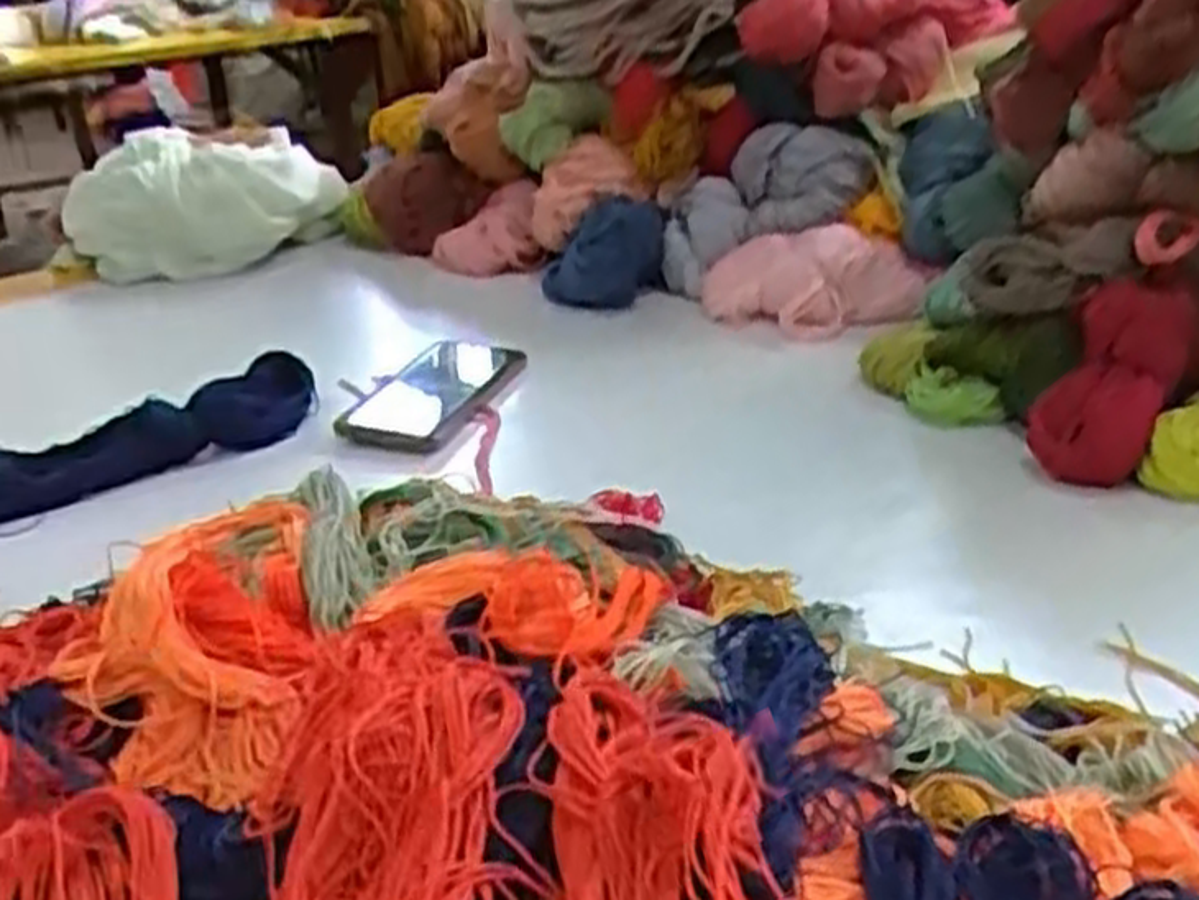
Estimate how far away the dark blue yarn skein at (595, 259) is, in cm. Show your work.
Endpoints: (542, 277), (661, 277)
Real size ≈ 9.7 cm
Size in pixels = 661 - 542 = 119 px
Focal length ≈ 1230 px
Distance from the camera = focal length × real size / size in pixels = 1230 × 9.7 / 119 = 100.3 cm
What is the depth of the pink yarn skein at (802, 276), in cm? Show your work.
Endpoints: (703, 309), (934, 271)
Real size ≈ 18.2 cm
Size in pixels = √((934 - 703)² + (309 - 271)²) = 234 px
Distance from the camera = focal length × real size / size in pixels = 1230 × 18.2 / 234 = 95.7 cm
